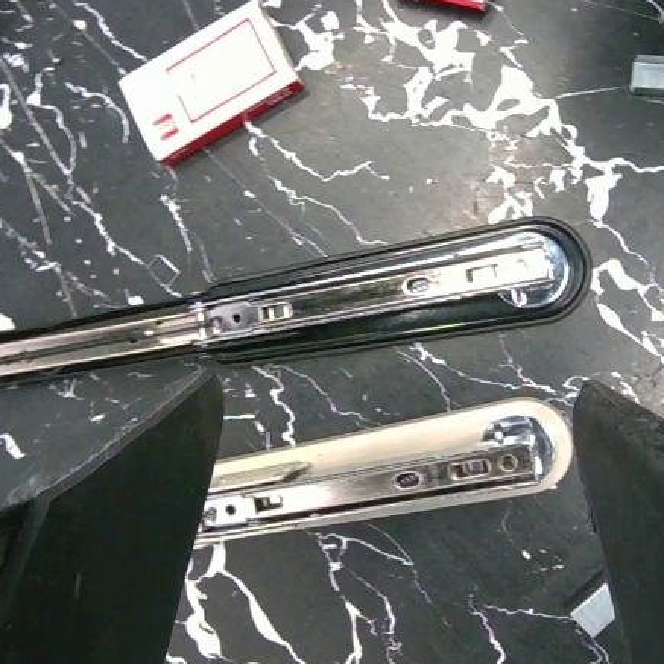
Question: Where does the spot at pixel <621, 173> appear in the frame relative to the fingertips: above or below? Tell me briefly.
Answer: The spot at pixel <621, 173> appears above the fingertips in the frame.

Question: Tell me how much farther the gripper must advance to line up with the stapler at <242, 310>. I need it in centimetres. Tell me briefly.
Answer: Along the tool axis, the stapler at <242, 310> sits beyond the tool tip by 7.7 cm.

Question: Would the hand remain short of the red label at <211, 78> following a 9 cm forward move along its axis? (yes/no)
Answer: Yes.

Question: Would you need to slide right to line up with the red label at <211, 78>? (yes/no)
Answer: No.

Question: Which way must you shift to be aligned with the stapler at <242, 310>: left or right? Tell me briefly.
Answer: The stapler at <242, 310> is positioned to the gripper's left.

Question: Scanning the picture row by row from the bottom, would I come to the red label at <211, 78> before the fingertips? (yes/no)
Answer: No.

